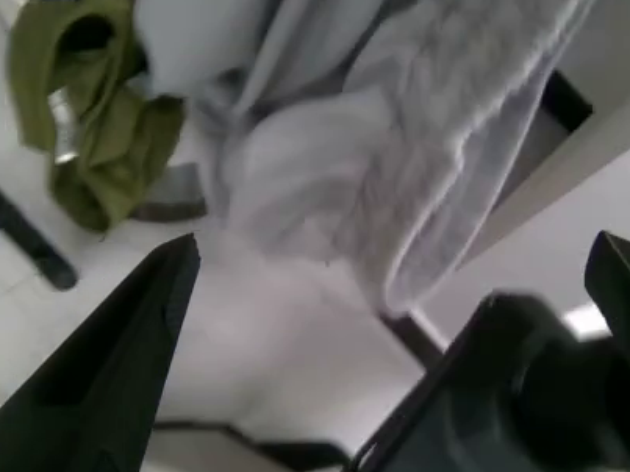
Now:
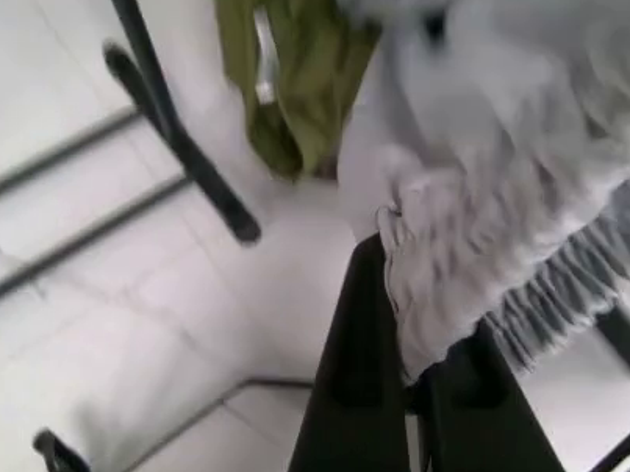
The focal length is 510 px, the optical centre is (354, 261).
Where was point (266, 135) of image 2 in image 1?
[70, 191]
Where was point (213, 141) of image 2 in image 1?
[17, 188]
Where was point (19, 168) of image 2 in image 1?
out of view
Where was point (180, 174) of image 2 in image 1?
out of view
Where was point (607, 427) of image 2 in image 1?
hidden
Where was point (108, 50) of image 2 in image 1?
out of view
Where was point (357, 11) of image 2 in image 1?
[149, 88]
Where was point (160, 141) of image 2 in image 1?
out of view
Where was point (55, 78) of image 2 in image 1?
out of view
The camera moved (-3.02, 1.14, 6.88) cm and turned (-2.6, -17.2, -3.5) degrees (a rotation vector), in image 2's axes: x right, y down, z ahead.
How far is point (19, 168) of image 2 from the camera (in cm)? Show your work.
Match in image 1: out of view, so can't triangulate
Estimated depth ≈ 75.6 cm
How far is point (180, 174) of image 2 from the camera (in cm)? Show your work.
Match in image 1: out of view, so can't triangulate
Estimated depth ≈ 77.6 cm
